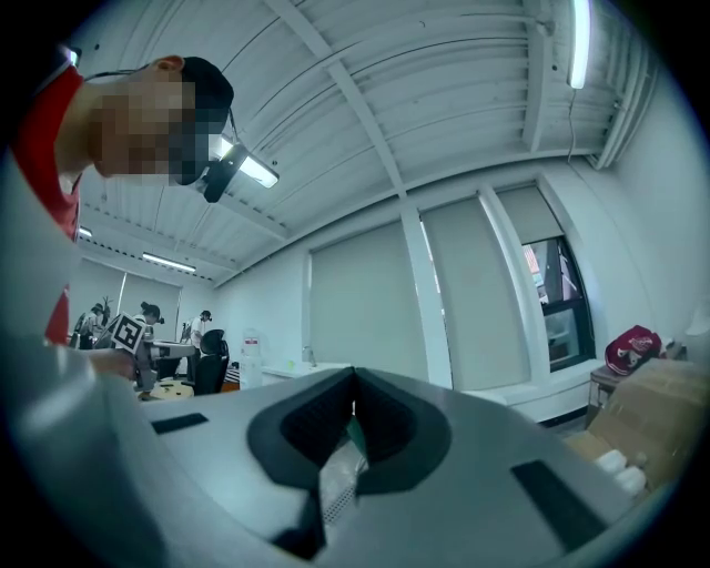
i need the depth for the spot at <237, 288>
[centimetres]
350.6

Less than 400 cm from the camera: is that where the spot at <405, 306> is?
yes

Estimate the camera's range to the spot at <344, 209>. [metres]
2.114

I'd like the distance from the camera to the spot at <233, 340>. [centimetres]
313.7

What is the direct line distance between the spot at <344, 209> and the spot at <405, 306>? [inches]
58.0

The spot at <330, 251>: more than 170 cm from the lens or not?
yes

